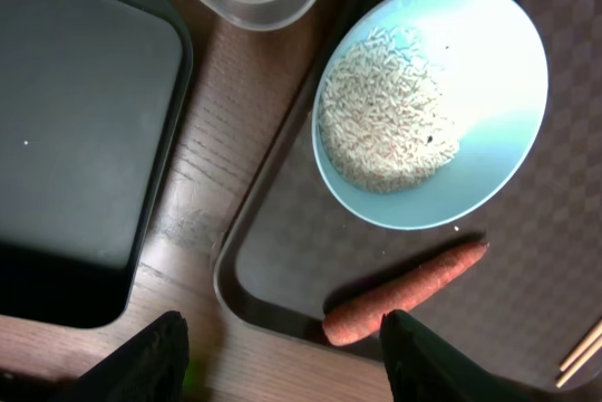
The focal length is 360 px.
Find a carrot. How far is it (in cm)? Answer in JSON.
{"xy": [351, 322], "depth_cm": 25.4}
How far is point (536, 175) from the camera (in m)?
0.252
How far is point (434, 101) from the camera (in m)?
0.210
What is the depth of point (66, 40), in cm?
18.6
